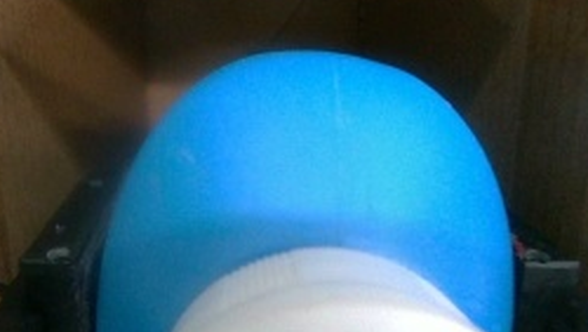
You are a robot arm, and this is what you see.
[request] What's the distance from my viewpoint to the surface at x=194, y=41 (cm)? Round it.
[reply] Measured from the camera, the surface at x=194, y=41 is 22 cm away.
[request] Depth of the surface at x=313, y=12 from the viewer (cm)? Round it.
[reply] The surface at x=313, y=12 has a depth from the camera of 22 cm.
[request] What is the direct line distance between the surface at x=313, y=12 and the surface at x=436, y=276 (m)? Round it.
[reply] A straight line from the surface at x=313, y=12 to the surface at x=436, y=276 would be 0.17 m long.
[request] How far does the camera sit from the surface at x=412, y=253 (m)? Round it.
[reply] In camera coordinates, the surface at x=412, y=253 has a depth of 0.07 m.
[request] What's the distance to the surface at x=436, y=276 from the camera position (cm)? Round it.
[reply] In this image, the depth of the surface at x=436, y=276 is roughly 7 cm.
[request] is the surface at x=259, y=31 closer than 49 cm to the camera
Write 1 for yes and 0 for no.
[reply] 1
